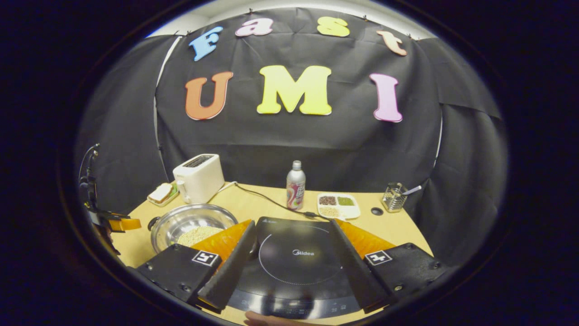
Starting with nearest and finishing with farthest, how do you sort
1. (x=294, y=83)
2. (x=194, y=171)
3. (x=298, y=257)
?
1. (x=298, y=257)
2. (x=194, y=171)
3. (x=294, y=83)

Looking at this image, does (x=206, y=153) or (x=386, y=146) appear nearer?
(x=386, y=146)

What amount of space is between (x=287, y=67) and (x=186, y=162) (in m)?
0.71

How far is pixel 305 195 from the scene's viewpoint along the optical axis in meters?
0.64

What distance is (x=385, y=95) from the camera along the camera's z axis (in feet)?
1.81

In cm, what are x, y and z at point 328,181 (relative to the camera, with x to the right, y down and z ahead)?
(20.3, 10.0, 77.3)

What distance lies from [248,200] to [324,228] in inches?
13.94

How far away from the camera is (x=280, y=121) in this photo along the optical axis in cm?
69.1

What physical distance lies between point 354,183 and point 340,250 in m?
0.72

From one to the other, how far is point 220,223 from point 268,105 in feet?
2.02

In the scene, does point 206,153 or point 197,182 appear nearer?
point 197,182

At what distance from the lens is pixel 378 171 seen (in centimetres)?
70.5

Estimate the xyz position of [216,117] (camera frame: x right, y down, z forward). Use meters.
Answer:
(-0.402, -0.293, 0.682)

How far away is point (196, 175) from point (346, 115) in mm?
714

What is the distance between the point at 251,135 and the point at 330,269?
71.6cm

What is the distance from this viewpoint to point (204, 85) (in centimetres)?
59.7

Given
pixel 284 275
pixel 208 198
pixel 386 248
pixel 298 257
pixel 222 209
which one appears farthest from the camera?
pixel 208 198

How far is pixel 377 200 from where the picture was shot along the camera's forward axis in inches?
22.20

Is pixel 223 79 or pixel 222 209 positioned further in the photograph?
pixel 223 79

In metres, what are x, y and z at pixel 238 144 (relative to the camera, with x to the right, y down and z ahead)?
(-0.280, -0.129, 0.748)

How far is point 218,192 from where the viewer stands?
0.62 metres

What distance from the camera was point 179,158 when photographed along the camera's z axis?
0.76m

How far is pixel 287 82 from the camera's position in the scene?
0.61 metres
